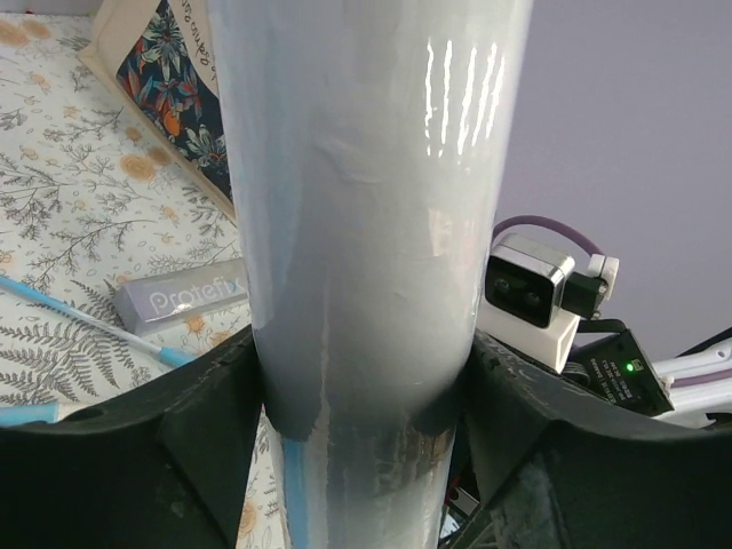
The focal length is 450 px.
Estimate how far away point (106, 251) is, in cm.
44.9
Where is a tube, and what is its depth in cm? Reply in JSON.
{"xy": [367, 109], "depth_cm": 7.2}
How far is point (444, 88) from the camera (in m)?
0.07
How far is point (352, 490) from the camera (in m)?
0.12
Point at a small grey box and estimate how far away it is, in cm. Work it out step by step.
Location: (151, 303)
Endpoints: (175, 272), (190, 316)
Apparent size = sqrt((190 - 175)^2 + (316 - 272)^2) = 46 px
True size: about 4.6 cm
Depth = focal length * true size / apparent size = 450 * 4.6 / 46 = 45.0 cm
